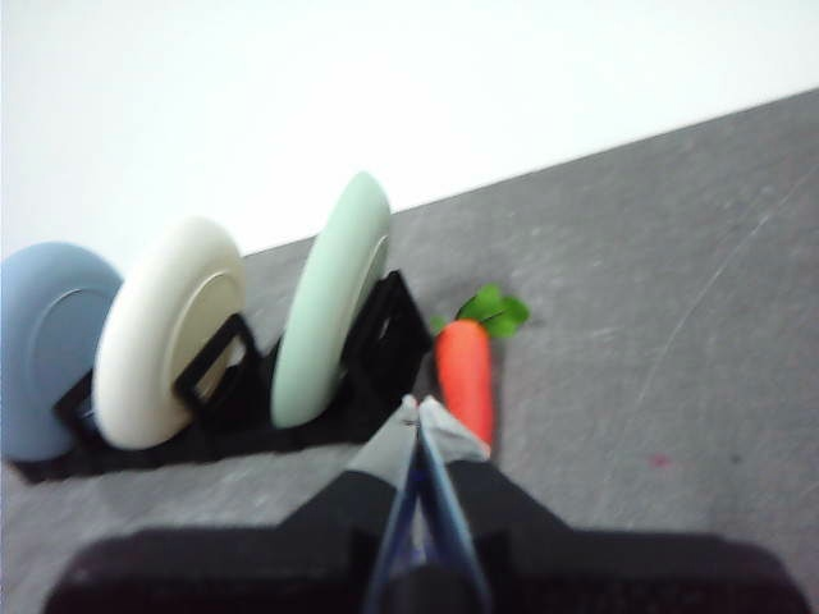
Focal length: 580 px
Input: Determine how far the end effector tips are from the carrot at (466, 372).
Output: It's 26.9 cm.
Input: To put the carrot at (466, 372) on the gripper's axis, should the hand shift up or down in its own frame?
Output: The gripper should go down.
